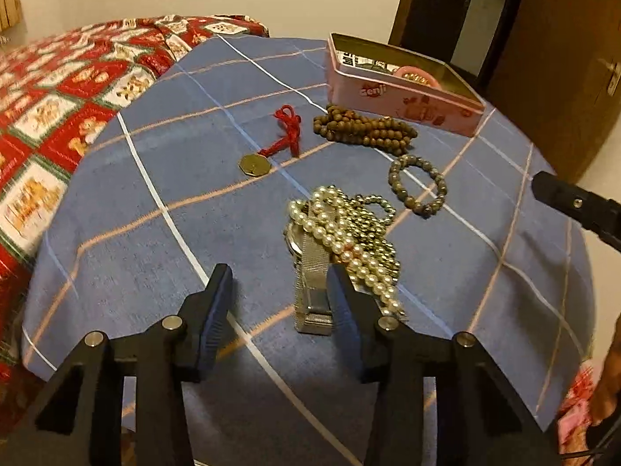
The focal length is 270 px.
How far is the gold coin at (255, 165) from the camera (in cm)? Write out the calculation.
Real span ≈ 2.3 cm
Edge pixels: (241, 159), (268, 171)
Span in pixels = √((268 - 241)² + (171 - 159)²) = 30 px
Distance from the camera = focal length × real span / span in pixels = 270 × 2.3 / 30 = 20.7 cm
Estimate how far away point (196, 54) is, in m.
0.316
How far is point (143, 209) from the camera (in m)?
0.153
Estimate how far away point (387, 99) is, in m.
0.260
